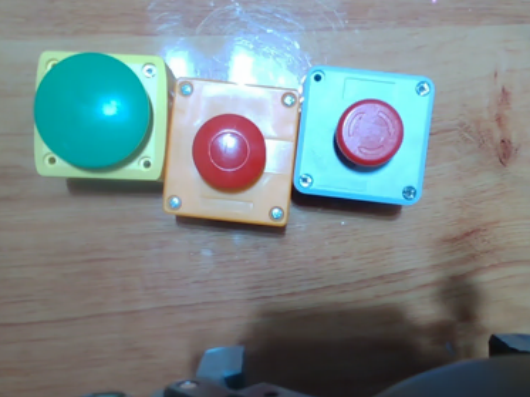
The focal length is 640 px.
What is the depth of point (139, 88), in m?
0.34
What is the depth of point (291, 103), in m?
0.36
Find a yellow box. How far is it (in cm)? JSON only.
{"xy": [142, 168], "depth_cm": 36.3}
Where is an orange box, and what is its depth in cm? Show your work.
Pixel: (233, 128)
Opposite edges: (223, 219), (238, 84)
Apparent size = sqrt((238 - 223)^2 + (219 - 84)^2) = 136 px
Actual size ≈ 7.7 cm
Depth = focal length * actual size / apparent size = 640 * 7.7 / 136 = 36.2 cm
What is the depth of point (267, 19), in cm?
42.7
